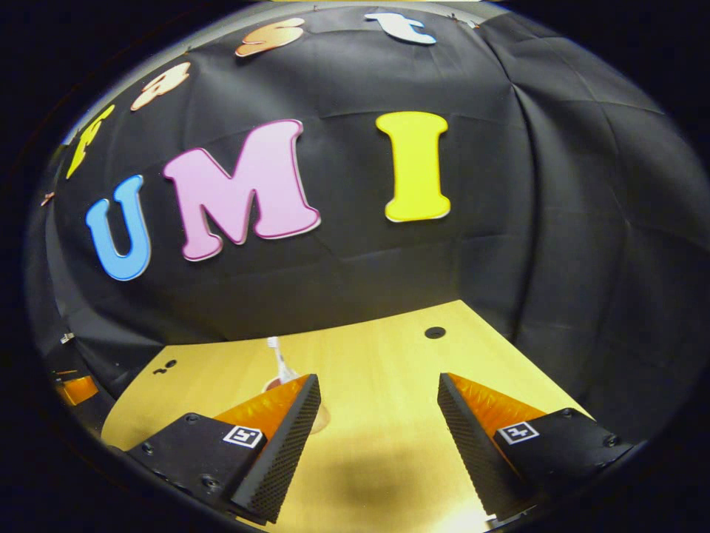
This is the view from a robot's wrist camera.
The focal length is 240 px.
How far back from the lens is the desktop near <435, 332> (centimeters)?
approximately 54.6 cm
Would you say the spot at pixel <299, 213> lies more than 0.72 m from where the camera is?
no
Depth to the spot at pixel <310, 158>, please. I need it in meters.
approximately 0.480 m
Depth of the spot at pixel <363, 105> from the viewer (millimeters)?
approximately 434 mm
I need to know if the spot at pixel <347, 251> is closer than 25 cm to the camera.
no
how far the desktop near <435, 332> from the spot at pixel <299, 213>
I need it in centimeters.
approximately 45.8 cm
